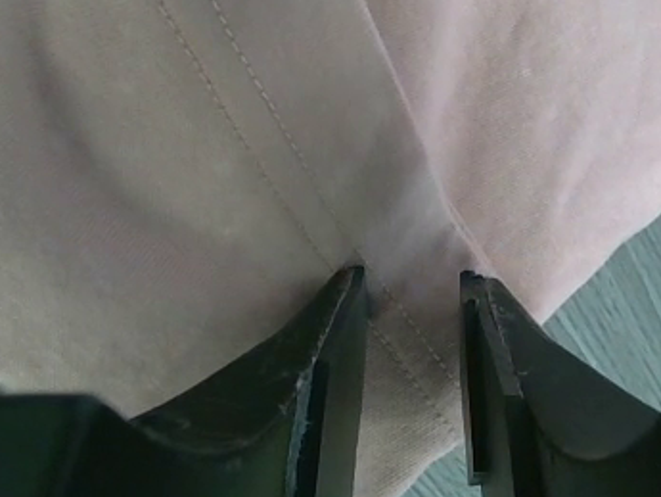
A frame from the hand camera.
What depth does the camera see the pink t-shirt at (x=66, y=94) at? 0.120 metres from the camera.
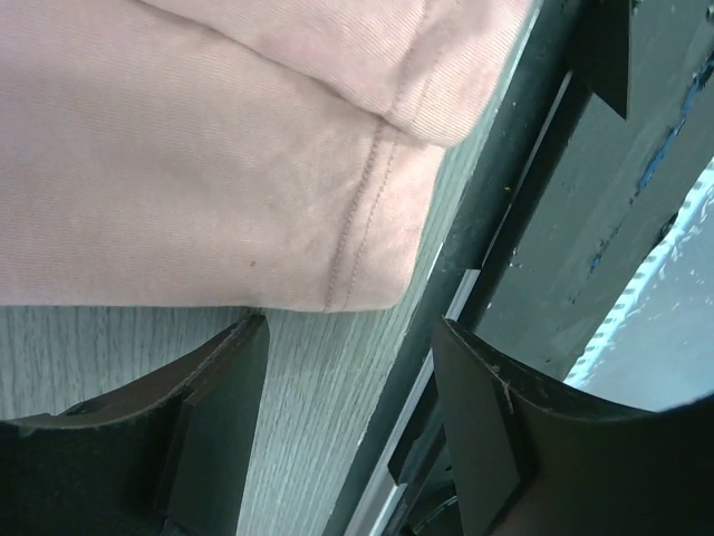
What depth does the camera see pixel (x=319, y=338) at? 0.170 metres from the camera.
